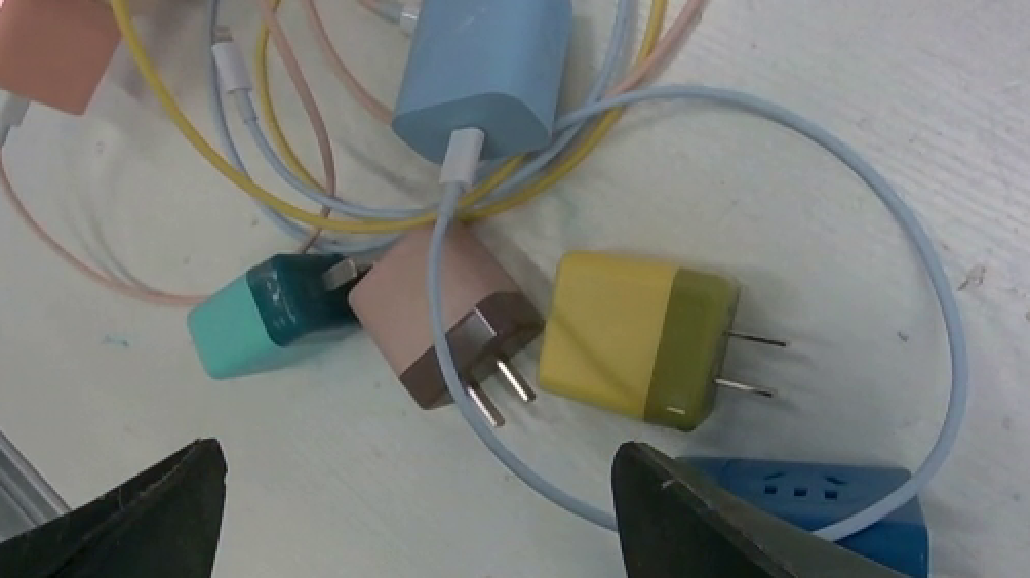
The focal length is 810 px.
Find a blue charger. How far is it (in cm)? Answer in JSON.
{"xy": [807, 494], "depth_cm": 18.4}
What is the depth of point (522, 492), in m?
0.26
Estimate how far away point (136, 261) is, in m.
0.32
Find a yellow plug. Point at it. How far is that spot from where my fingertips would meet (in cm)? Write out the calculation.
Where the fingertips would meet: pixel (417, 462), depth ≈ 14.9 cm
Yellow plug: pixel (639, 331), depth ≈ 20.5 cm
Forward = object depth - fingertip depth = 20.5 - 14.9 = 5.6 cm
Right of the fingertips ≈ 5.6 cm
Down from the fingertips ≈ -2.7 cm
Straight-line distance = √(forward² + right² + down²) = √(5.6² + 5.6² + (-2.7)²) = 8.4 cm
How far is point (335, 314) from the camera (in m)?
0.25
